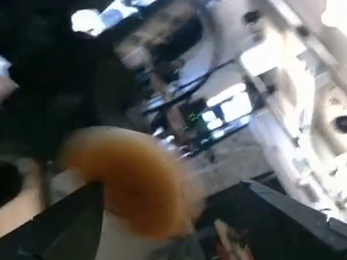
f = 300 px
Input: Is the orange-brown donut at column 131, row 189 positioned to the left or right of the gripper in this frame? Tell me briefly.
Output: Left, I think.
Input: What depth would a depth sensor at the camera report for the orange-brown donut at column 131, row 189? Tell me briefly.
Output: Depth: 113 mm.
